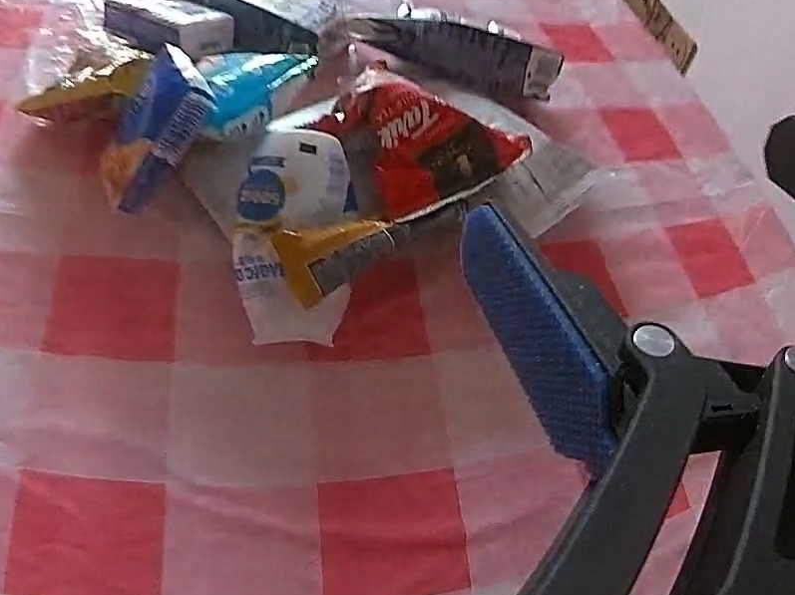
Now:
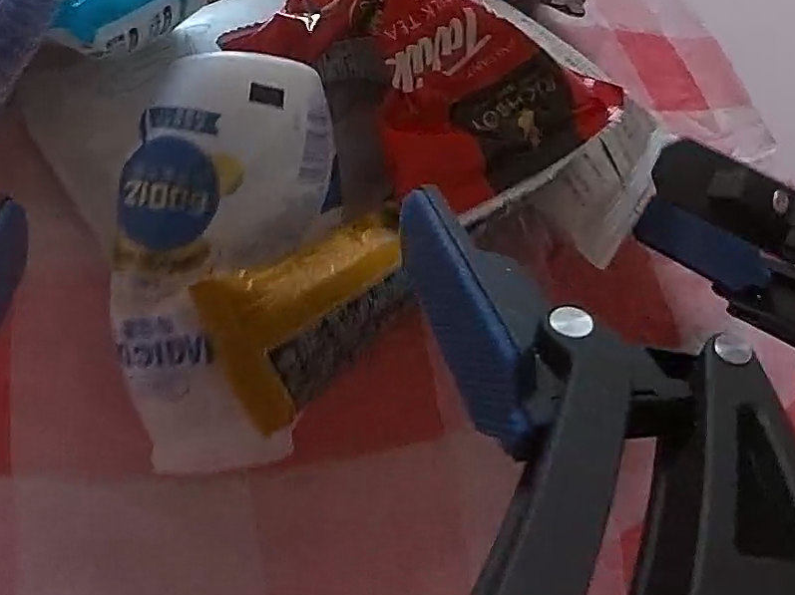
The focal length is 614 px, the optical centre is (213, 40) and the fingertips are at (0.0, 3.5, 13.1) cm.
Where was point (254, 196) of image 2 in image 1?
[303, 197]
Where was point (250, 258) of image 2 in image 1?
[302, 227]
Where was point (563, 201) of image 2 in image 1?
[497, 208]
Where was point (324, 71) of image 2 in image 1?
[347, 141]
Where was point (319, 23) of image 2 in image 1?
[345, 117]
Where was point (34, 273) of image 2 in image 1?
[189, 258]
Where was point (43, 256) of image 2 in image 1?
[194, 249]
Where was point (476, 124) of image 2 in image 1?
[431, 163]
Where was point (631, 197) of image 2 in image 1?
[558, 205]
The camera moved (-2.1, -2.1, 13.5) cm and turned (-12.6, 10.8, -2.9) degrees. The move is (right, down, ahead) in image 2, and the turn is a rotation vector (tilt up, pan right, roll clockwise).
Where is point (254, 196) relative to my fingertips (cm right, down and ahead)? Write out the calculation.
Same point in image 1: (303, 197)
Lens distortion: small
With the camera's turn undone = (303, 197) rotated by (12.6, -10.8, 2.9) degrees = (181, 59)
Shift in y = 59 - 196 = -137 px
Pixels from centre = 59 - 40 = 19 px
Depth = (focal length * move down - pixels from centre * move ahead) / shift = (614 * (-2.1) - 19 * 13.5) / (-137) = (-1289.4 - 256.5) / (-137) = -1545.9 / (-137) = 11.3 cm
Right of the camera = (x - centre x) * depth / focal length = (254 - 213) * 11.3 / 614 = 0.8 cm
Down from the camera = (y - centre y) * depth / focal length = (196 - 40) * 11.3 / 614 = 2.9 cm
From the fingertips = (right, down, depth) - fingertips = (0.8, 2.9, 11.3) - (0.0, 3.5, 13.1) = (0.8, -0.6, -1.8) cm
If I closed now, would that point be between the fingertips? yes
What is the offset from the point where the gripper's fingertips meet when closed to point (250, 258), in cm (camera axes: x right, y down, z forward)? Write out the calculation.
Same point in image 1: (302, 227)
Lens distortion: small
With the camera's turn undone = (302, 227) rotated by (12.6, -10.8, 2.9) degrees = (178, 87)
Shift in y = 87 - 258 = -171 px
Pixels from centre = 87 - 40 = 47 px
Depth = (focal length * move down - pixels from centre * move ahead) / shift = (614 * (-2.1) - 47 * 13.5) / (-171) = (-1289.4 - 634.5) / (-171) = -1923.9 / (-171) = 11.3 cm
Right of the camera ≈ 0.7 cm
Down from the camera ≈ 4.2 cm
From the fingertips = (right, down, depth) - fingertips = (0.7, 4.2, 11.3) - (0.0, 3.5, 13.1) = (0.7, 0.7, -1.8) cm
If I closed now, would that point be between the fingertips? yes
